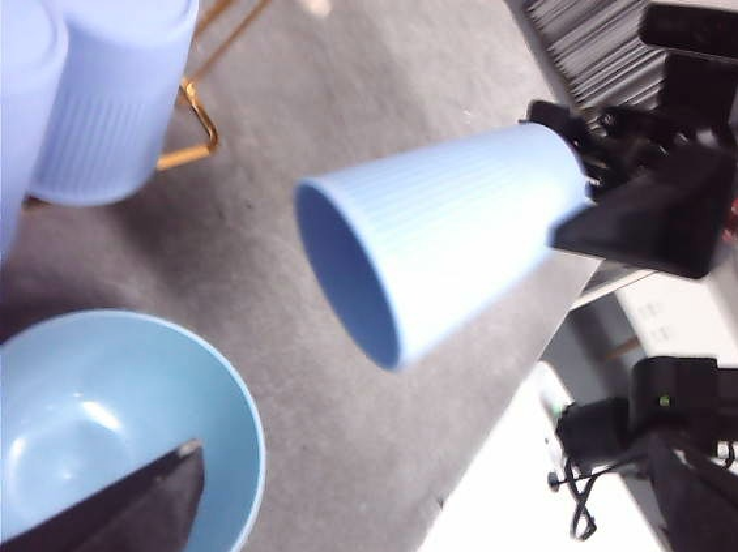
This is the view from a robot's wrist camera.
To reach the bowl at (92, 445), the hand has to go left.
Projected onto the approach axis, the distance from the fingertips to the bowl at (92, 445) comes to 0.124 m.
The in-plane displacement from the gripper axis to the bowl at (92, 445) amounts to 0.151 m left and 0.078 m down.
